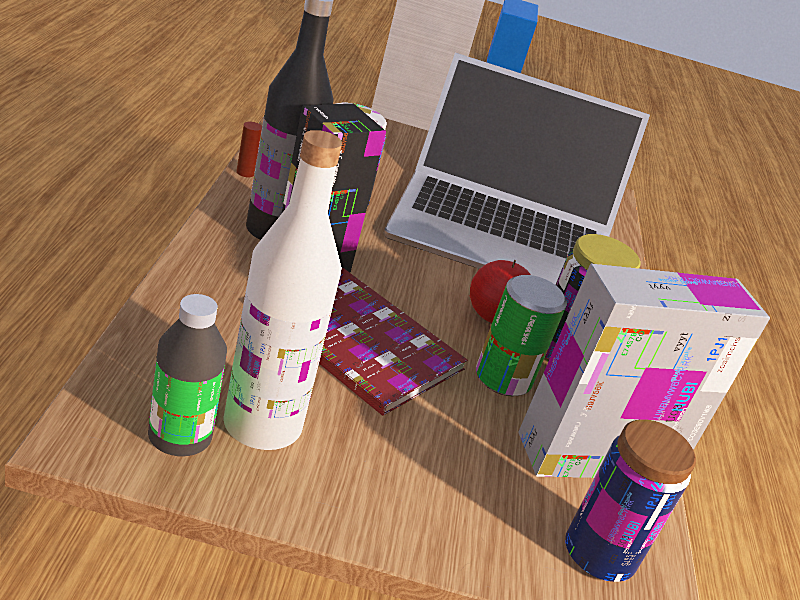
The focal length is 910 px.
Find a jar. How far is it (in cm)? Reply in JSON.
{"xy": [630, 499], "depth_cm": 75.3}
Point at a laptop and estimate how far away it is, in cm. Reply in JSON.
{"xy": [516, 170], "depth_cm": 136.0}
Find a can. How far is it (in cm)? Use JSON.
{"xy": [520, 335], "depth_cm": 94.5}
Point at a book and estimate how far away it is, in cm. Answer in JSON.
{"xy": [382, 349], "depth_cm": 98.6}
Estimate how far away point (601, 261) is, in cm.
99.0
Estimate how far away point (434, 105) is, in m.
3.077
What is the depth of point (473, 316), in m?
1.106
